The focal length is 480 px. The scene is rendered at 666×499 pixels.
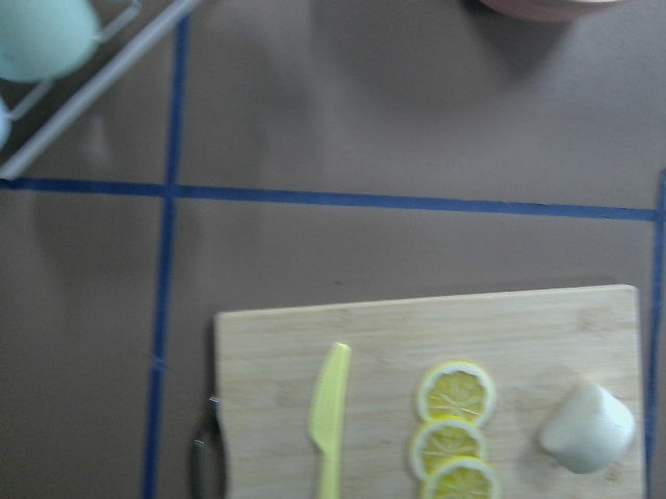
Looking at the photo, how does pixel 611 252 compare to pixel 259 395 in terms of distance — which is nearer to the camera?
pixel 259 395

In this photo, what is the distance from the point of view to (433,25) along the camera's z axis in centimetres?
39.7

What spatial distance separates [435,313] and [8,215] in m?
0.338

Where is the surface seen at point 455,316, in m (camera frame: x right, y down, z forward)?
(0.095, 0.050, 0.379)

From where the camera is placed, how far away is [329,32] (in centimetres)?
39.1

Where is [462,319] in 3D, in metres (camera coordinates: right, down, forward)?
(0.101, 0.053, 0.379)

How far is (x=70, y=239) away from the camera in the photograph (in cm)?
37.3

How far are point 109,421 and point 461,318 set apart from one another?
284mm

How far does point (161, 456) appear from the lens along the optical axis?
0.375 m

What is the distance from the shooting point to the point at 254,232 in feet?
1.260

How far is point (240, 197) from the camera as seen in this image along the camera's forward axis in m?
0.385

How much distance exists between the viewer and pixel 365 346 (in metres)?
0.376

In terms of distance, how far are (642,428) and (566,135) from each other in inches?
9.81

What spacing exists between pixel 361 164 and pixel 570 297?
0.198 metres

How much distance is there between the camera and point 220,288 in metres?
0.381

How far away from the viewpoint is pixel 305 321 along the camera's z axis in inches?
14.70

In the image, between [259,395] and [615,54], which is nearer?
[259,395]

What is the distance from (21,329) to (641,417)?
49.7 centimetres

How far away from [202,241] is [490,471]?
0.288 m

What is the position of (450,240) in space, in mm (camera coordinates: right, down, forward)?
(95, -10, 395)

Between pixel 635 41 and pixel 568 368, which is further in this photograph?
pixel 635 41
